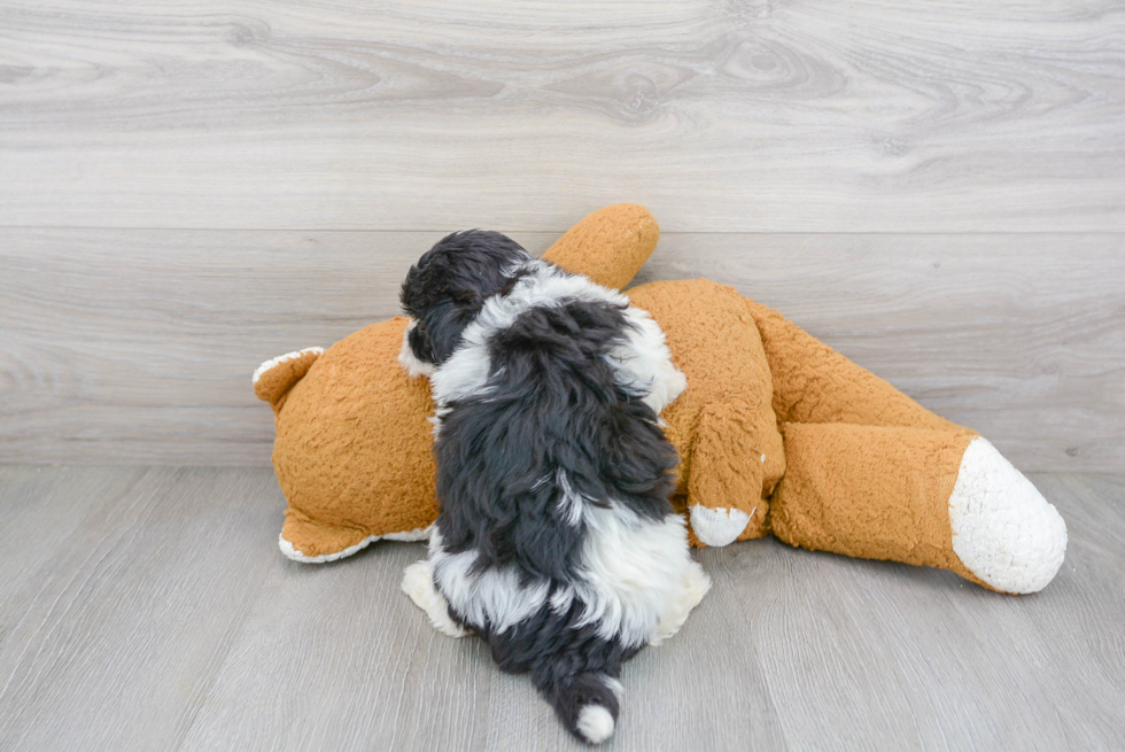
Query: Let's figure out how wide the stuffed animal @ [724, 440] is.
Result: 23.3cm.
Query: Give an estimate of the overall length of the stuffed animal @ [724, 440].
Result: 57.0cm.
